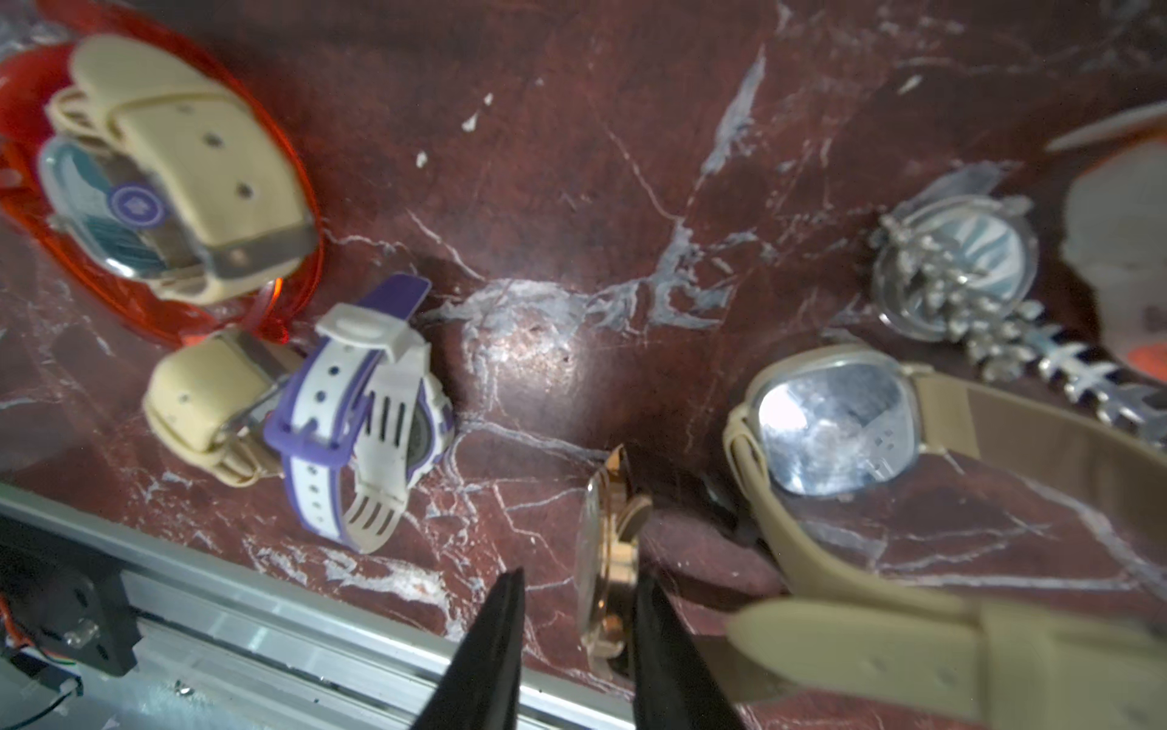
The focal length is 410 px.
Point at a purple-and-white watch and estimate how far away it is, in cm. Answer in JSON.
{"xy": [360, 411], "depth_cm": 8.5}
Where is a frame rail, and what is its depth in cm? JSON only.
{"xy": [284, 620], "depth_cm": 18.0}
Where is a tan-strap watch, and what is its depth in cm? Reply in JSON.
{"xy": [833, 429], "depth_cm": 9.6}
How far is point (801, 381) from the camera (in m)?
0.095
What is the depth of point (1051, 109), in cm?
7.3
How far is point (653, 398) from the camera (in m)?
0.108
